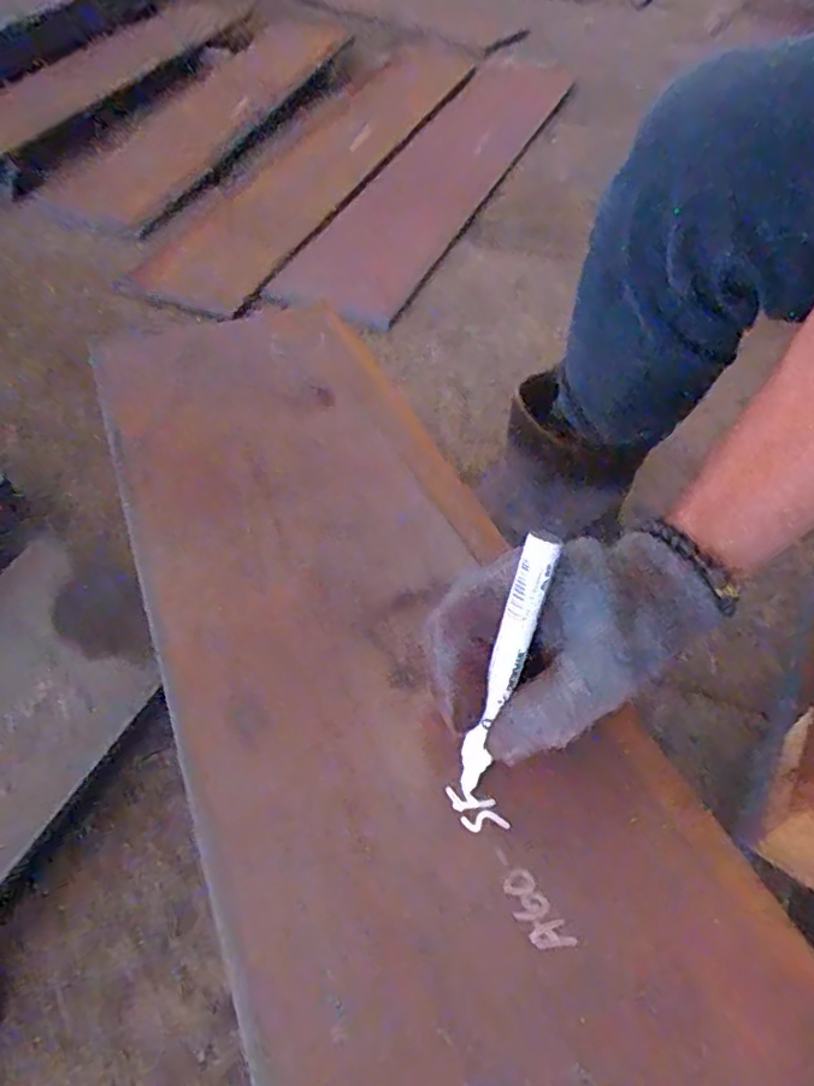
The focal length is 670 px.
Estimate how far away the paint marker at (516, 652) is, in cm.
29.9
